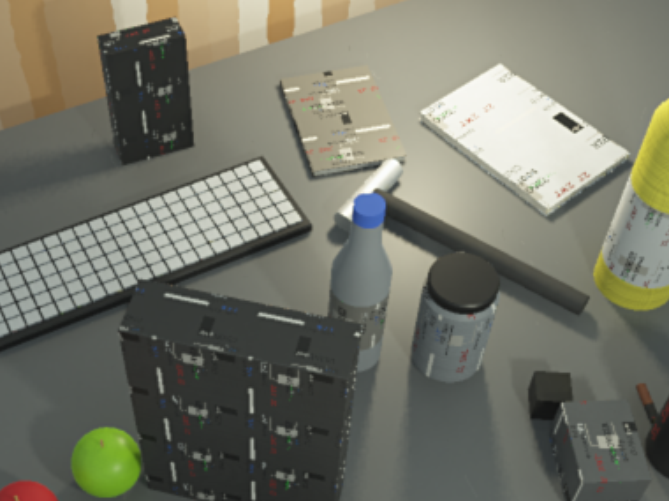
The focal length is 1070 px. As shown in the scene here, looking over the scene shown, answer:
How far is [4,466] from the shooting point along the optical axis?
104.6 cm

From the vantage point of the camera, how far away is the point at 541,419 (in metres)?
1.12

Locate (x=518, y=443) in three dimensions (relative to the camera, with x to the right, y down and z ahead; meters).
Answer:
(0.187, 0.198, 1.098)

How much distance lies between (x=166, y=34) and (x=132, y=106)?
3.88 inches

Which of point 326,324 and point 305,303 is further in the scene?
point 305,303

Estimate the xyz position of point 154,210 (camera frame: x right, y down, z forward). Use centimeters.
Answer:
(-21.4, -4.8, 126.2)

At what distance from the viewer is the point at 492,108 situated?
140.4 cm

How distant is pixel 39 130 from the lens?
136.3 cm

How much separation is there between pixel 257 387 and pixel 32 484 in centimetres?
27.5

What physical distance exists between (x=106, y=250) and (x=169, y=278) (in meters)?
0.09

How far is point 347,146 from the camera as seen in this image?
4.435 ft

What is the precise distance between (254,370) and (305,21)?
88.9 cm

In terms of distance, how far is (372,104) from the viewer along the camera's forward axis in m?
1.40

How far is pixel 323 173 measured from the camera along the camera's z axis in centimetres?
133.1

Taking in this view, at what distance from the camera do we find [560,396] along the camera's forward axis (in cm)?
109.5
